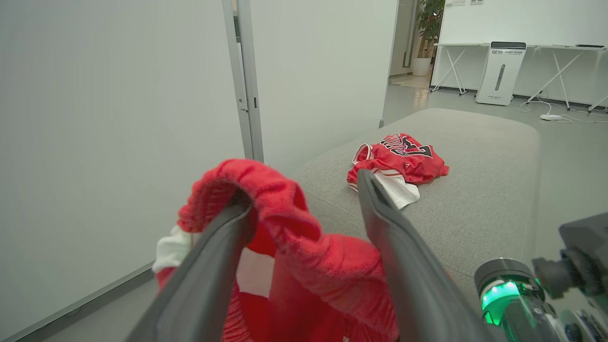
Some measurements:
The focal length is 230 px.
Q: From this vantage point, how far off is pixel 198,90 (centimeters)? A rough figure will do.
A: 66 centimeters
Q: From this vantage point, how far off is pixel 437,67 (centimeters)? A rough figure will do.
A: 324 centimeters
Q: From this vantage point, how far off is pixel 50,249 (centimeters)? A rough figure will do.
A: 51 centimeters
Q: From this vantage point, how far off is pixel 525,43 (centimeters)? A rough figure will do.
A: 225 centimeters
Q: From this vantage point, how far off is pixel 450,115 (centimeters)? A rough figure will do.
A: 102 centimeters
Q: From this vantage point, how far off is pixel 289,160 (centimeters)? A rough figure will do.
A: 101 centimeters
